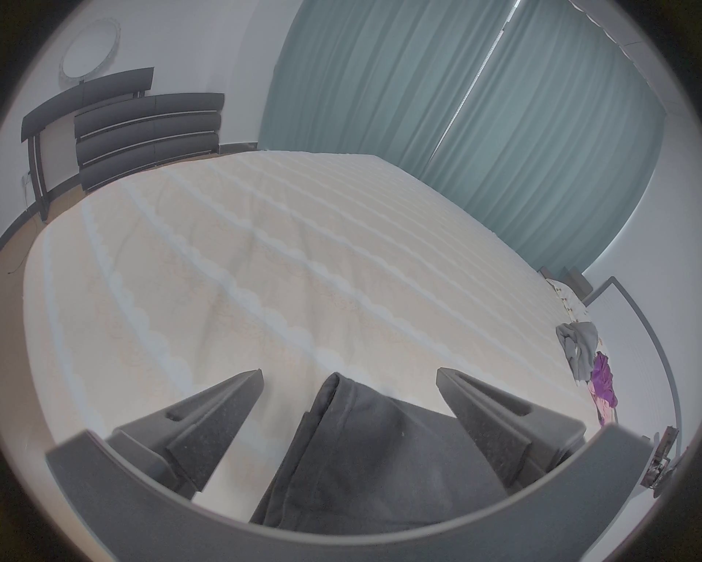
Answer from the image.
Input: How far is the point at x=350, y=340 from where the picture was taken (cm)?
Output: 16.4 cm
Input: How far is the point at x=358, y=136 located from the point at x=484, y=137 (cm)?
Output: 93.0 cm
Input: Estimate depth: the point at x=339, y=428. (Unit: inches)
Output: 4.1 in
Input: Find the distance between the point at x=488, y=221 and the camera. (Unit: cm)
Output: 121.6 cm
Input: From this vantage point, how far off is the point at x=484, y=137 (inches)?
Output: 36.0 in
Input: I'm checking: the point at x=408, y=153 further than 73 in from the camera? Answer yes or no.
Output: no
